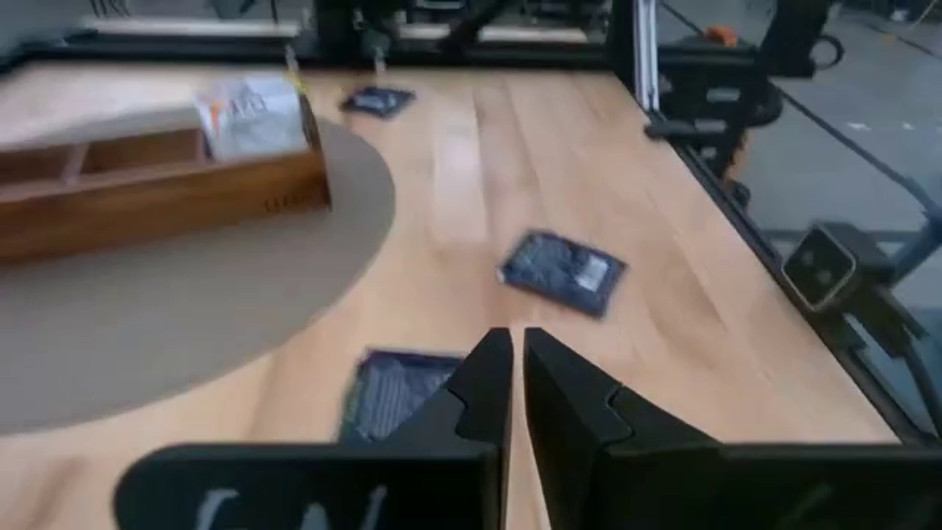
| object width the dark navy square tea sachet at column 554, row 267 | 7.4 cm |
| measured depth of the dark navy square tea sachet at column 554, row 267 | 32.8 cm |
